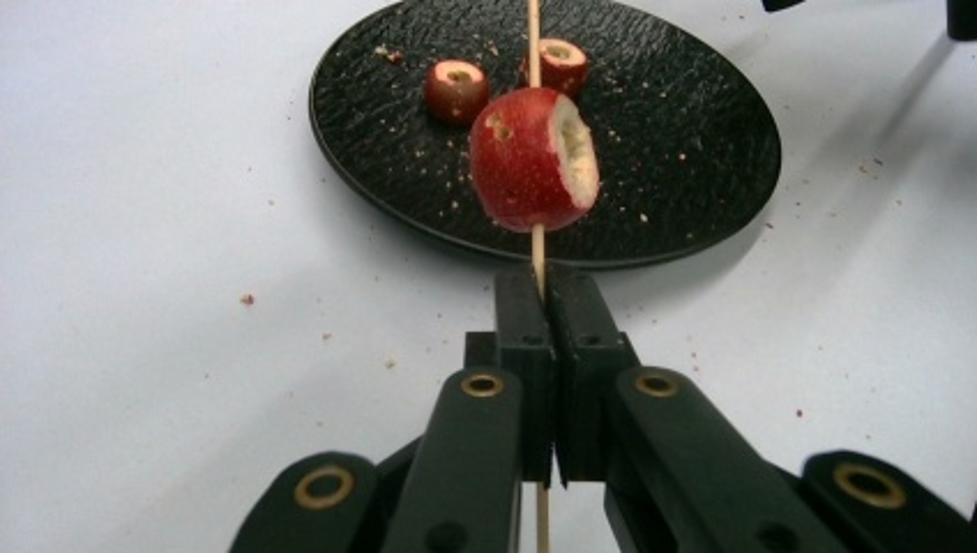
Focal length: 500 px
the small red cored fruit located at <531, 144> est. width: 2.1 cm.
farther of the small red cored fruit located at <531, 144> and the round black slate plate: The round black slate plate.
